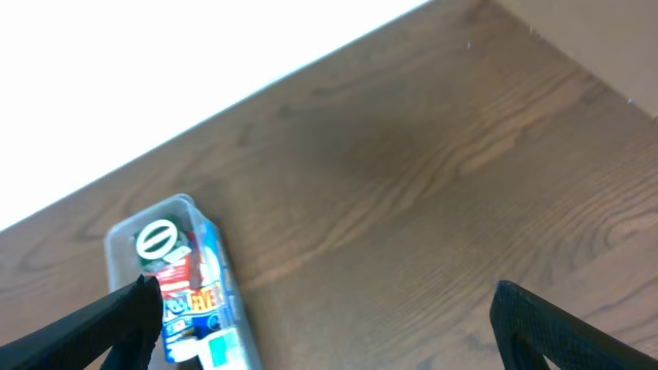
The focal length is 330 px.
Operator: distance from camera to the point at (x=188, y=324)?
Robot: 17.7 inches.
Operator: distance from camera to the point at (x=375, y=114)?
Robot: 22.8 inches.
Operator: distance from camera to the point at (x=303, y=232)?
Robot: 20.2 inches.
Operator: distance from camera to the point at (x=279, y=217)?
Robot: 21.0 inches.
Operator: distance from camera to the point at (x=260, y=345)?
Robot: 17.9 inches.
